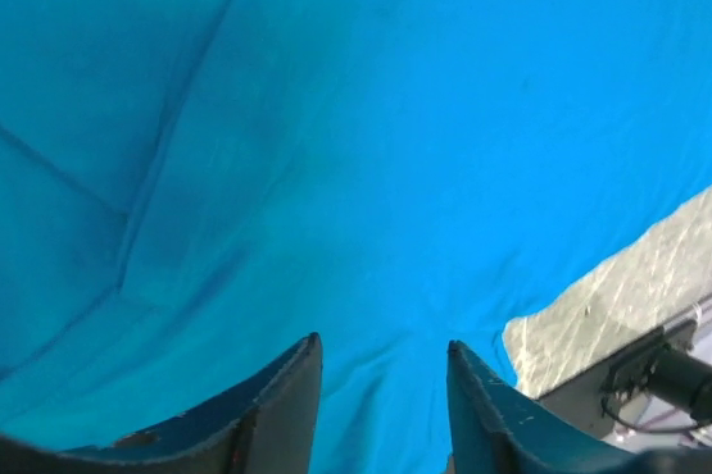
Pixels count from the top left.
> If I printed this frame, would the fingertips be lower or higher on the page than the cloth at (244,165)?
lower
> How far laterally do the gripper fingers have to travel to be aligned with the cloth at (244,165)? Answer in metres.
0.06 m to the left
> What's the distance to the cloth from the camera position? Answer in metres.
around 0.21 m
